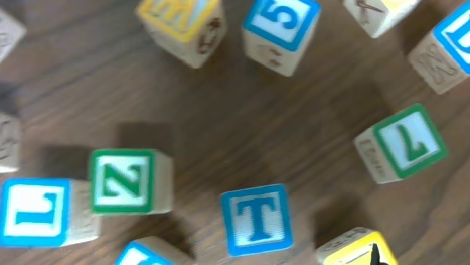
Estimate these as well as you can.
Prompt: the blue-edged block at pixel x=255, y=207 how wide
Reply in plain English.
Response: A gripper closing on the blue-edged block at pixel x=255, y=207 needs an opening of about 30 mm.

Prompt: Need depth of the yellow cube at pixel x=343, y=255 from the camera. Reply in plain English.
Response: The yellow cube at pixel x=343, y=255 sits 152 mm from the camera.

